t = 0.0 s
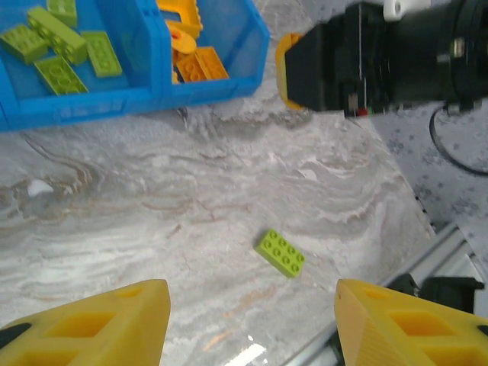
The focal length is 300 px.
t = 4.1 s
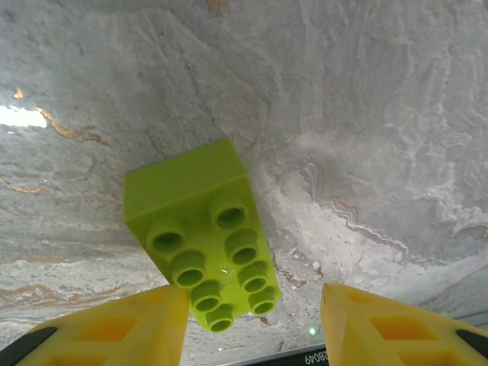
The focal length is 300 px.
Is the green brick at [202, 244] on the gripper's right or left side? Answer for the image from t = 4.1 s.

left

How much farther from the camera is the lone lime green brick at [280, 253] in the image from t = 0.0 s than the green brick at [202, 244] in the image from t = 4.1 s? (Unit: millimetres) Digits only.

299

